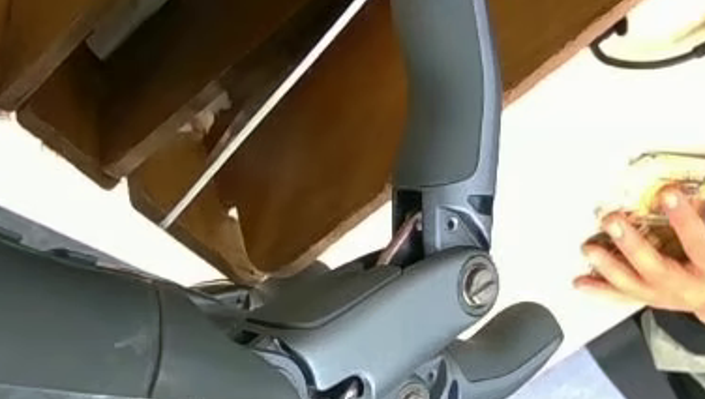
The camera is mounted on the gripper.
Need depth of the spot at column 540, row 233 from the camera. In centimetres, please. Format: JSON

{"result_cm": 48}

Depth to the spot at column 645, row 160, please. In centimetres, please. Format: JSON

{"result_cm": 46}

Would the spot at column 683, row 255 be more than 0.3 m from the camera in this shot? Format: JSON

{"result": true}

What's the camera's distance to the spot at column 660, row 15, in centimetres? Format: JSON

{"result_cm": 36}

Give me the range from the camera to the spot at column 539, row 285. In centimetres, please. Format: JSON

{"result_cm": 53}

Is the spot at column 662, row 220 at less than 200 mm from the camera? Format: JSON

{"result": false}

